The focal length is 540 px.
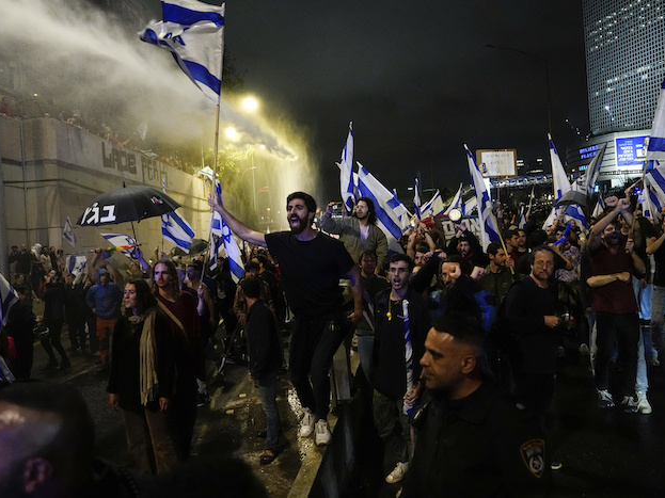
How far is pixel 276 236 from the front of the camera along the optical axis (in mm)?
4634

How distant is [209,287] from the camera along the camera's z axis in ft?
30.7

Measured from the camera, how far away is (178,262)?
1164cm

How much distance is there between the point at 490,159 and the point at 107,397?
5162 centimetres

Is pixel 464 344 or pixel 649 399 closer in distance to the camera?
pixel 464 344

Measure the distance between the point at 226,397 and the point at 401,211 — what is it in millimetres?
5616

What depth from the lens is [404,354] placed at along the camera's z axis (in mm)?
4426

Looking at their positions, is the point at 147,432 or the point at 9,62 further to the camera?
the point at 9,62

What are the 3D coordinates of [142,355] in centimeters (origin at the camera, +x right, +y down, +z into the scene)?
(-143, 80, 402)

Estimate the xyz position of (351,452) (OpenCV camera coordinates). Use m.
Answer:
(0.19, 2.04, 5.40)

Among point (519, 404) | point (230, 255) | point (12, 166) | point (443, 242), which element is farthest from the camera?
point (12, 166)

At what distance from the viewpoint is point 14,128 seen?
15331 mm

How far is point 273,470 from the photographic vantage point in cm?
469

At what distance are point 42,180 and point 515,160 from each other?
1879 inches

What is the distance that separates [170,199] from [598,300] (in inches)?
249

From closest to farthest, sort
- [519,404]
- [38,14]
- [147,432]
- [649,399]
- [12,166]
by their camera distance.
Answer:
[519,404] < [147,432] < [649,399] < [12,166] < [38,14]

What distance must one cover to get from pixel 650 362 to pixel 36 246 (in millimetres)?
14562

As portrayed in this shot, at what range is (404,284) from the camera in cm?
454

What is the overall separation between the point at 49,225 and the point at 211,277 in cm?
881

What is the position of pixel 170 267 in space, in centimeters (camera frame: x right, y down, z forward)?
(-145, 16, 478)

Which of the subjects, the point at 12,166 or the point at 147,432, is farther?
the point at 12,166

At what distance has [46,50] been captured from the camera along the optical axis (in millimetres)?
20328

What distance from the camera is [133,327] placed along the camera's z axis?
413 cm
